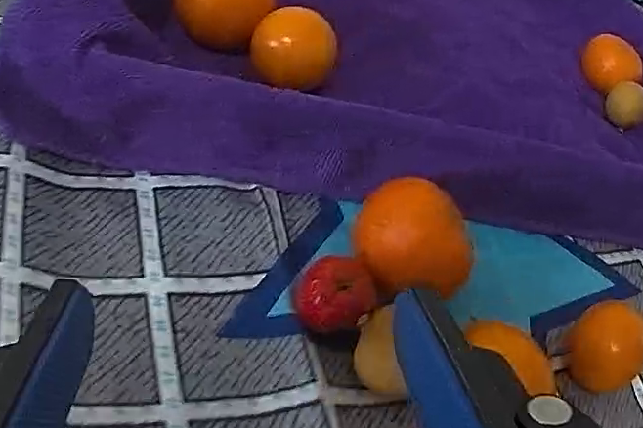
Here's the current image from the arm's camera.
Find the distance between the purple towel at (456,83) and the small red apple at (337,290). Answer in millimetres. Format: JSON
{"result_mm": 150}
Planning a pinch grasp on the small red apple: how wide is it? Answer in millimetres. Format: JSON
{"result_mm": 23}
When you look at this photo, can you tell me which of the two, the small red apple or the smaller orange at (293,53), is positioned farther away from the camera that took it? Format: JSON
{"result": "smaller orange"}
